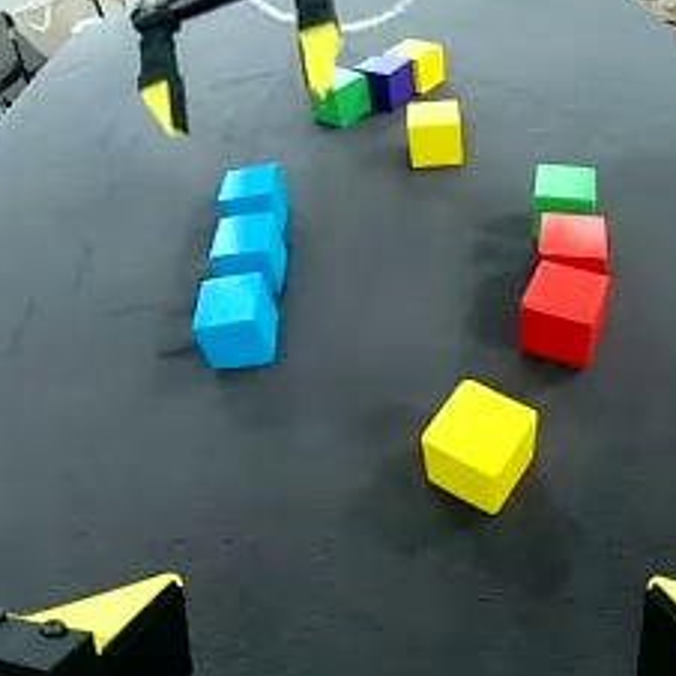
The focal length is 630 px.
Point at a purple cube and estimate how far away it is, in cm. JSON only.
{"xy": [393, 76], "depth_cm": 40.0}
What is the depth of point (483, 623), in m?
0.200
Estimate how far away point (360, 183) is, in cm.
36.7
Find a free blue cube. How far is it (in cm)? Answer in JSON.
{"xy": [252, 192], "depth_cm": 32.1}
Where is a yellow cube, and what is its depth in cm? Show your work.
Pixel: (480, 441)
Opposite edges: (452, 495), (505, 394)
Size in pixels = √((505 − 452)² + (495 − 394)²) = 114 px
Physical size ≈ 4.1 cm
Distance = focal length × physical size / size in pixels = 630 × 4.1 / 114 = 22.7 cm
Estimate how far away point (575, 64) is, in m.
0.451
